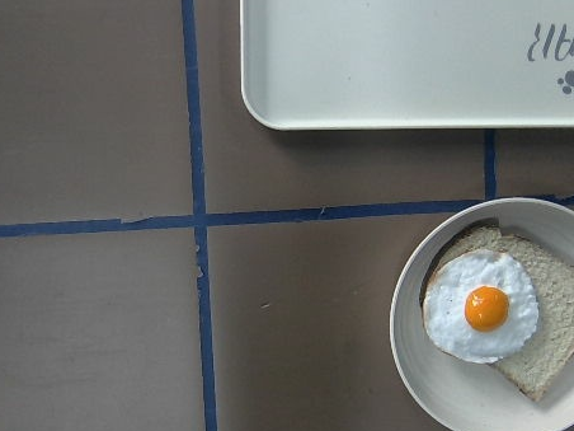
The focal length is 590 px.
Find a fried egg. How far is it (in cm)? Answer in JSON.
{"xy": [480, 308], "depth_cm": 45.7}
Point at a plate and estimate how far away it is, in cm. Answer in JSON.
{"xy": [466, 397], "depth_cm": 49.4}
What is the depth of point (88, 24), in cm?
46.7
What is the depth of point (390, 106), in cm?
47.6
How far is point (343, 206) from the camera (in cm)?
48.4
